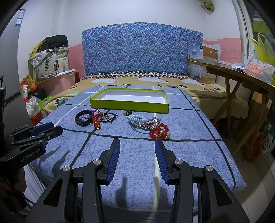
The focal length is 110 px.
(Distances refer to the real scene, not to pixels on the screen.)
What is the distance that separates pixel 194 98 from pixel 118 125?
0.631 meters

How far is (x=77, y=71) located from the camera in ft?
4.889

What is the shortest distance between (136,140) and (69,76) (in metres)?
1.299

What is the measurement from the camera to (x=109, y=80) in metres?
1.125

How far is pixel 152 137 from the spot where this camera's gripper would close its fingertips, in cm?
11.7

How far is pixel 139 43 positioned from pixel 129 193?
167.8cm

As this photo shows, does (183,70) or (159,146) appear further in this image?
(183,70)

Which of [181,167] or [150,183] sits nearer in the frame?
[181,167]

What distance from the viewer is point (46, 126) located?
159 mm

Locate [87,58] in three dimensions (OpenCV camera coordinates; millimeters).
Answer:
(-802, -924, 1415)

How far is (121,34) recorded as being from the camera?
1.244 metres

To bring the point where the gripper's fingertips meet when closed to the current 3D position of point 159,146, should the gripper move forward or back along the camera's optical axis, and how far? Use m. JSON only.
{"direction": "back", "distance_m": 0.029}

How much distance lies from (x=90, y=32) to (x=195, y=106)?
181.8cm

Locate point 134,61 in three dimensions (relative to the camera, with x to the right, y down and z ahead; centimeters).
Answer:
(-3.1, -81.0, 146.5)

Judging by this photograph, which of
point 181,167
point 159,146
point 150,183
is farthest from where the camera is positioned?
point 150,183

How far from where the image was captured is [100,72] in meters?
1.540

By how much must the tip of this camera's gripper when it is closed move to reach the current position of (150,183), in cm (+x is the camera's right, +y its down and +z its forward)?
(2.0, 7.0, 0.9)

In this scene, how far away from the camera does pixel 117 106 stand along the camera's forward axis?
0.354m

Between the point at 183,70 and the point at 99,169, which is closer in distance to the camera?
the point at 99,169

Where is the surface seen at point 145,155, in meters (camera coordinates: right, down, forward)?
(0.017, 0.077, 0.190)

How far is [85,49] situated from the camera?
4.357ft

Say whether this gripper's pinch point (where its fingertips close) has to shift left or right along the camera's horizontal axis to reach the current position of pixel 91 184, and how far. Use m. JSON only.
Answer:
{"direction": "left", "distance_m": 0.030}

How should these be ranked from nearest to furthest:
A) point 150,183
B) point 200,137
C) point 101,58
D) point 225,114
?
point 150,183 < point 200,137 < point 225,114 < point 101,58

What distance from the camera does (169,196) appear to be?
116 mm

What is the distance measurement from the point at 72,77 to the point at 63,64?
235 mm

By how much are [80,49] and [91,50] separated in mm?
194

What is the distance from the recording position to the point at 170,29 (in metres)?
1.169
